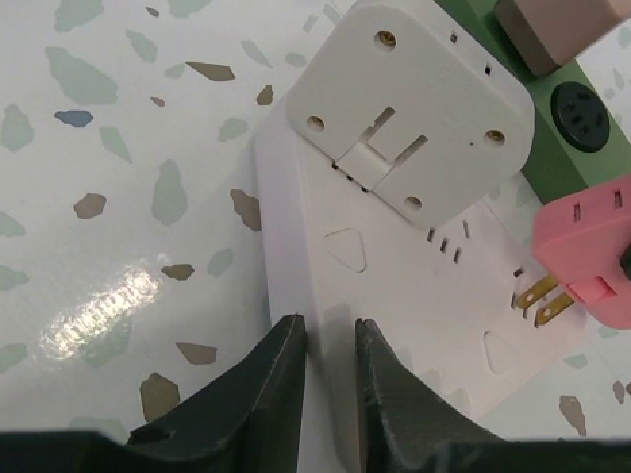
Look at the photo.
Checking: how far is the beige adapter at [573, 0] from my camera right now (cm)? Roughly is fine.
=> Close to 21 centimeters.
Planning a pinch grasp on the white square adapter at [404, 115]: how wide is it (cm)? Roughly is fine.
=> My estimate is 6 centimeters.
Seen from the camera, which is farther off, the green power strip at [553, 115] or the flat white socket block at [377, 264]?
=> The green power strip, by depth.
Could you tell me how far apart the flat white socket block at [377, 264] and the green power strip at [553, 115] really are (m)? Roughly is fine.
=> Just about 0.13 meters.
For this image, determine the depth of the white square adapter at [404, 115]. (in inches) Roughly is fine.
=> I'd estimate 6 inches.
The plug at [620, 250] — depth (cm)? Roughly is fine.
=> The depth is 16 centimeters.
